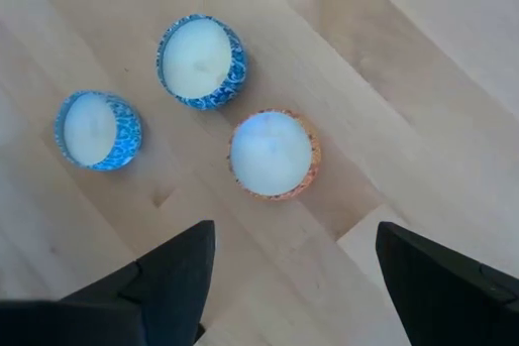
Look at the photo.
**How far apart, point to point, are the candle stick holder @ (191, 61) and the blue-patterned holder @ (211, 101)?
A: 33 mm
B: 3 mm
C: 15 mm
D: 7 mm**
A

**Check whether the width of the candle stick holder @ (191, 61) is under 40 mm.
A: Yes
B: No**
B

